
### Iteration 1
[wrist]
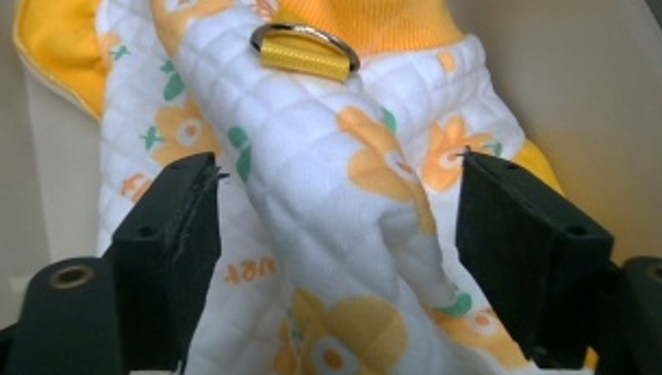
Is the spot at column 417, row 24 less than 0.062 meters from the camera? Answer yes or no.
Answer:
No.
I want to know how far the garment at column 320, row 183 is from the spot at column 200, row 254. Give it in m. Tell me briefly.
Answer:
Around 0.025 meters.

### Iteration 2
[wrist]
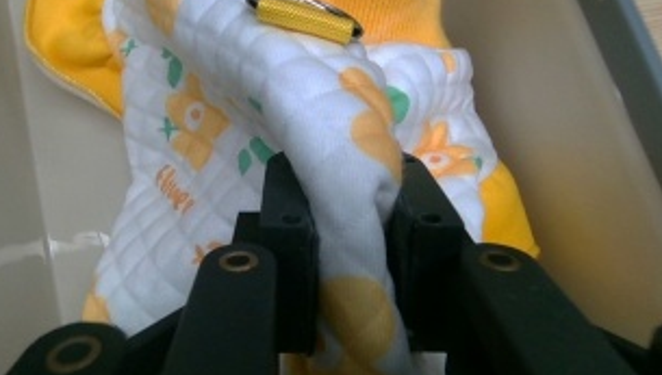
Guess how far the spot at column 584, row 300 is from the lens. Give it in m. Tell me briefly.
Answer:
Depth: 0.162 meters.
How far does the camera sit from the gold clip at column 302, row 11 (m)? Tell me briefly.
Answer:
It's about 0.087 meters away.
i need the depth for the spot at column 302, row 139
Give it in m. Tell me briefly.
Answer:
Somewhere near 0.083 meters.
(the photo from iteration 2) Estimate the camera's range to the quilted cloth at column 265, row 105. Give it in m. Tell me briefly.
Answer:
That's 0.087 meters.
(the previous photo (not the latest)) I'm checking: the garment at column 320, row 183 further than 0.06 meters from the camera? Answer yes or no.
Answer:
Yes.
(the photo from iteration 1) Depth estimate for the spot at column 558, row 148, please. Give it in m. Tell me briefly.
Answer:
That's 0.157 meters.
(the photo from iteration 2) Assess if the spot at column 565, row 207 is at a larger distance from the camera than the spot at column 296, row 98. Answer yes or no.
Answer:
Yes.
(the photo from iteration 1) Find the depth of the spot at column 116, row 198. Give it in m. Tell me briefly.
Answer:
The depth is 0.144 meters.
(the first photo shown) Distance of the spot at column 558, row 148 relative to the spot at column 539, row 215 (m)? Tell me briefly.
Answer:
Looks like 0.092 meters.
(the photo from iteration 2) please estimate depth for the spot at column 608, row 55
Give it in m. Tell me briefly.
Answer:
Roughly 0.129 meters from the viewpoint.
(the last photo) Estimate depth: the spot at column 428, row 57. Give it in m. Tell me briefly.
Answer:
That's 0.140 meters.
